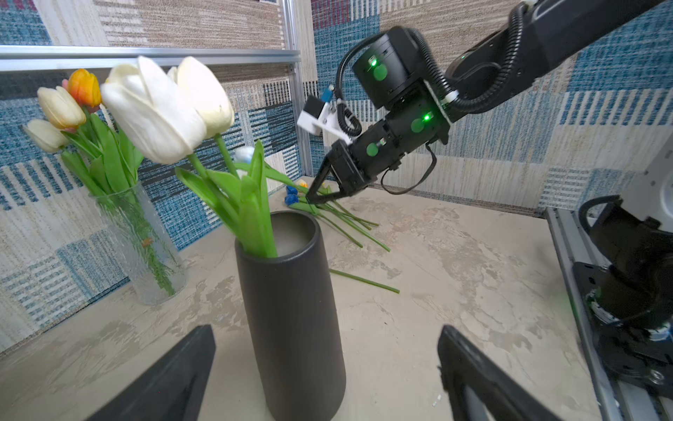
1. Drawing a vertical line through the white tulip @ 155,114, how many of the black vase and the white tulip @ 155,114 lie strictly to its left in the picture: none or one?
None.
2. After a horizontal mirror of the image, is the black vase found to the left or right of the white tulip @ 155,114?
Left.
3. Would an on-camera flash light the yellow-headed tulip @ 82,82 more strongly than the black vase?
No.
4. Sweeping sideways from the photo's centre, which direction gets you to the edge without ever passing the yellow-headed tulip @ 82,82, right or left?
Right.
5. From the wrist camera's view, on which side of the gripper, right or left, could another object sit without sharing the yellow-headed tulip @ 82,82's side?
Right.
